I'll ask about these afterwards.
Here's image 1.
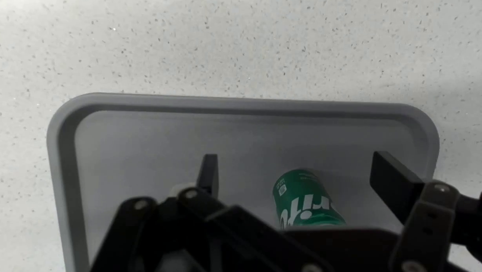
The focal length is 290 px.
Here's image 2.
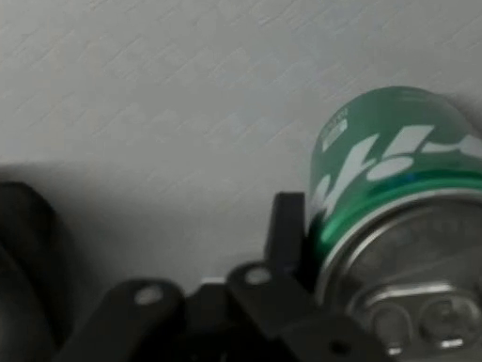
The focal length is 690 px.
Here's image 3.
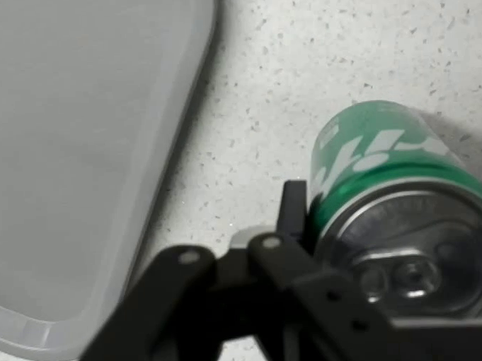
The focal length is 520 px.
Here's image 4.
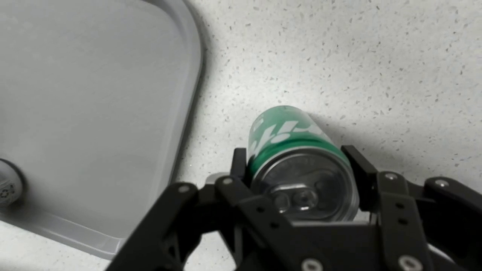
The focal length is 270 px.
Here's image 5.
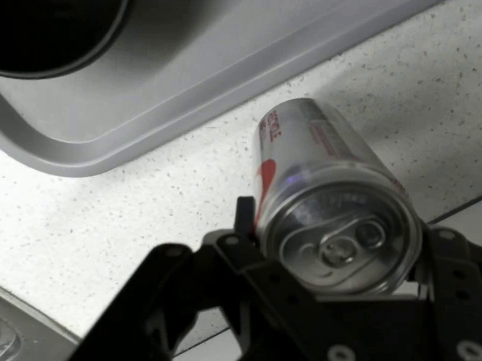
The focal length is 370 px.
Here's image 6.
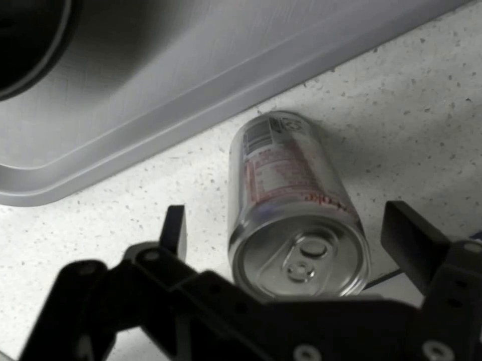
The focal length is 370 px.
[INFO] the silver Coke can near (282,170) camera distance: 160 millimetres
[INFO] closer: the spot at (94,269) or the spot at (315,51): the spot at (94,269)
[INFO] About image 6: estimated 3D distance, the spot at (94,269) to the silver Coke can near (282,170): 88 millimetres
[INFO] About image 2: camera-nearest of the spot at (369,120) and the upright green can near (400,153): the upright green can near (400,153)
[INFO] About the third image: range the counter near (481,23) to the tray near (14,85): 230 millimetres
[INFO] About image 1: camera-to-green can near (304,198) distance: 268 millimetres
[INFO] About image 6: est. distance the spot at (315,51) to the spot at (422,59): 65 millimetres
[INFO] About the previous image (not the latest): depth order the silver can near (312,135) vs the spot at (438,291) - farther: the silver can near (312,135)
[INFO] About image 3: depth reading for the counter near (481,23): 214 millimetres
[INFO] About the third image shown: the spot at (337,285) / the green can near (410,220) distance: 46 millimetres
